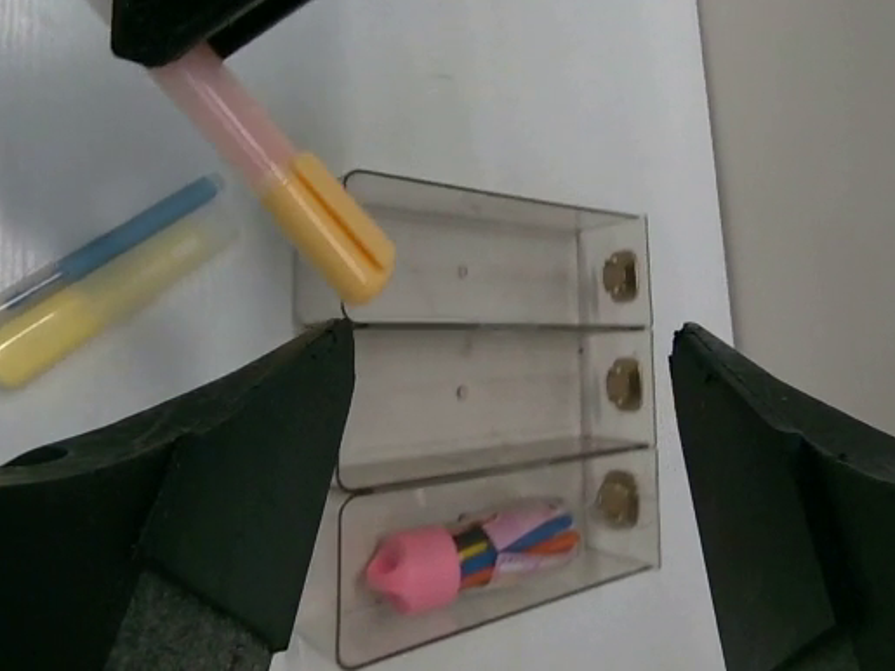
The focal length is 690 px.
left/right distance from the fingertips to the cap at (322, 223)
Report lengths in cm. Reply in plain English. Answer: The side-to-side move that centers the gripper on the cap at (322, 223) is 5cm left.
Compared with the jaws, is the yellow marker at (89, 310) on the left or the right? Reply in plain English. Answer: In the photo, the yellow marker at (89, 310) is found to the left of the gripper.
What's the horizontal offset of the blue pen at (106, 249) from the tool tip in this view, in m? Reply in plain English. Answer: The off-center distance of the blue pen at (106, 249) from the gripper centerline is 0.19m left.
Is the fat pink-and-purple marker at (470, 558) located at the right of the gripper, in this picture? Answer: No.
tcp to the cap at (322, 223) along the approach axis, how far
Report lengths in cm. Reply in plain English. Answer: Moving straight along its axis, the tool tip reaches the level of the cap at (322, 223) after 4cm.
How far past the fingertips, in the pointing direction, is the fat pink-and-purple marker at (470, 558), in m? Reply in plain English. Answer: The fat pink-and-purple marker at (470, 558) lies ahead of the gripper tips, along the gripper axis, by 0.03m.
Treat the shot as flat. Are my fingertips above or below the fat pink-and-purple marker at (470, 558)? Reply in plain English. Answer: The fingertips appear above the fat pink-and-purple marker at (470, 558) in the shot.
